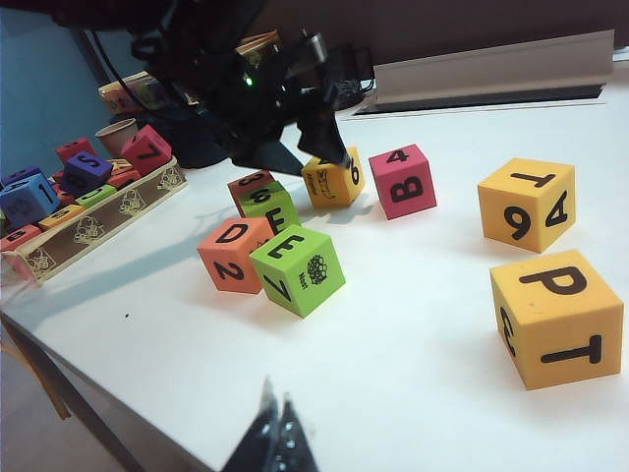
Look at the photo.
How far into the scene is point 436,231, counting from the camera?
about 40.7 centimeters
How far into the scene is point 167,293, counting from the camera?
about 45.7 centimeters
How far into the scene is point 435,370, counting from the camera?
about 28.0 centimeters
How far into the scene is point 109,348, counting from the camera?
about 40.6 centimeters
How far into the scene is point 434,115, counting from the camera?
about 66.4 centimeters
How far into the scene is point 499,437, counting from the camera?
about 23.3 centimeters
